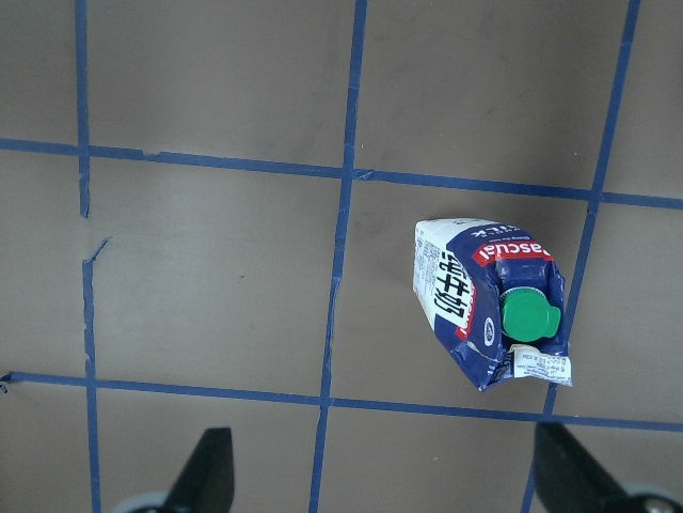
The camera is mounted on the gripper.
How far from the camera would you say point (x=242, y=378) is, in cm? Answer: roughly 51.8 cm
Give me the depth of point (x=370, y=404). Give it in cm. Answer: roughly 52.5 cm
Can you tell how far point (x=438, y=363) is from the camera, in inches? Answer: roughly 20.3 in
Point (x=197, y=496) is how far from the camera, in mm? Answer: roughly 112 mm
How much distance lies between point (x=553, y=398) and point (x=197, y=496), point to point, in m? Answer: roughly 0.494 m
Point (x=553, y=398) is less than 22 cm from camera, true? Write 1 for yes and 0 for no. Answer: 0
